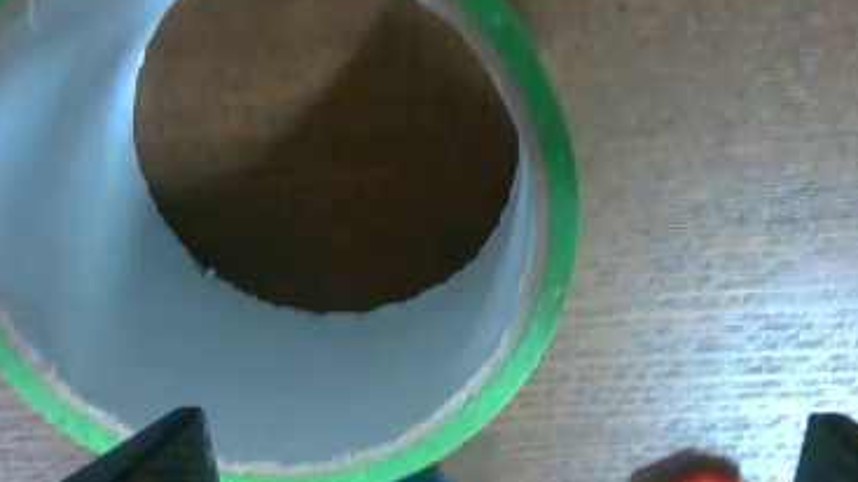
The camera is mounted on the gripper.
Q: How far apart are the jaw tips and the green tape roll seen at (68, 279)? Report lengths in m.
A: 0.075 m
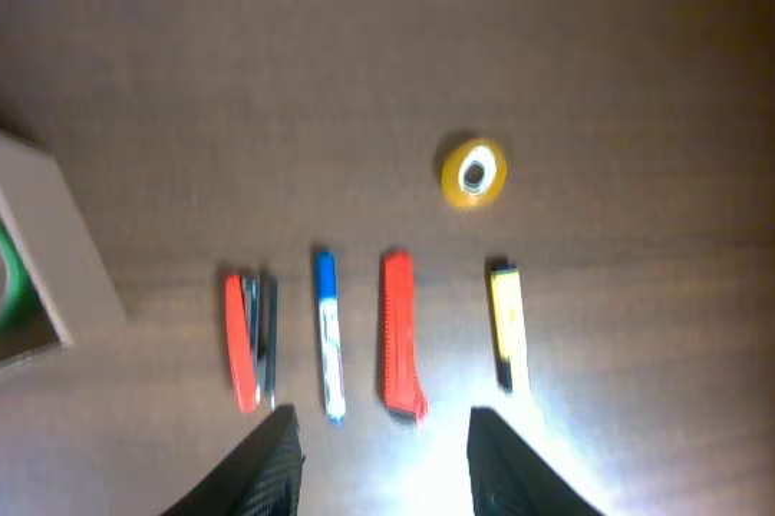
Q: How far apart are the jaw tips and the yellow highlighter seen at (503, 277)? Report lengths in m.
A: 0.338 m
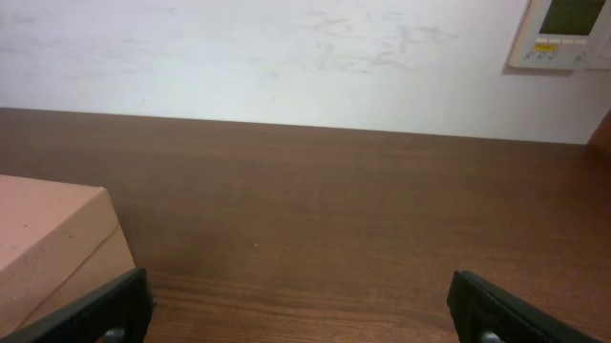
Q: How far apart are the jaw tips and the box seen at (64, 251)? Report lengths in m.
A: 0.203 m
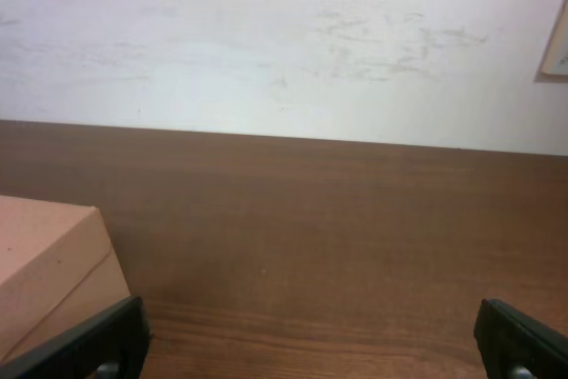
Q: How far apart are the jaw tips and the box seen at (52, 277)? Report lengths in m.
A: 0.203 m
